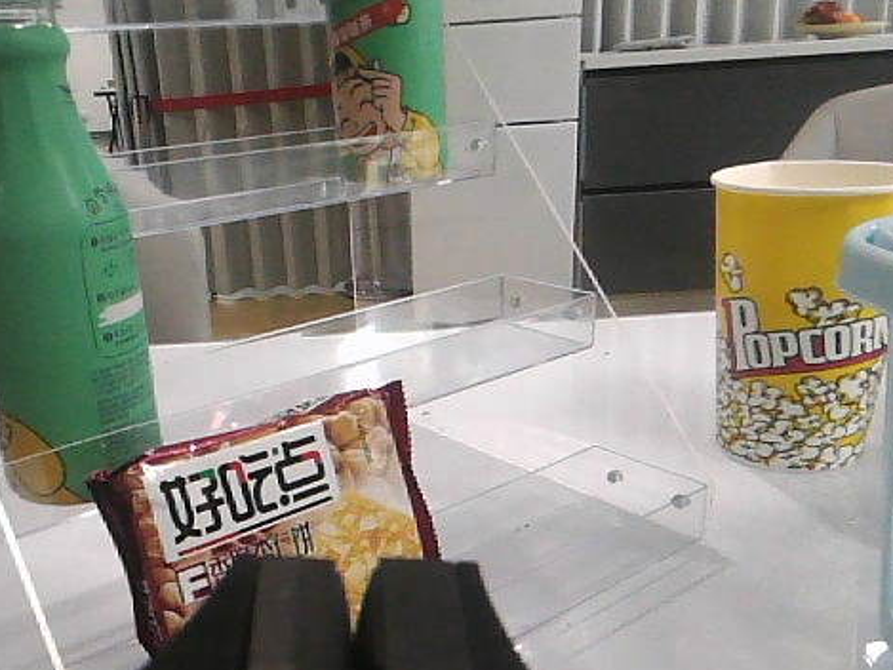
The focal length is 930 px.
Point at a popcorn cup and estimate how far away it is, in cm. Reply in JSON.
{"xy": [798, 345], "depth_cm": 55.1}
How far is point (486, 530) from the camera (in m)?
0.55
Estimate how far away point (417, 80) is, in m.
0.51
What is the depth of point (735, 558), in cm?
49.9
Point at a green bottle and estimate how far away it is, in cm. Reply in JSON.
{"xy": [40, 216], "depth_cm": 34.2}
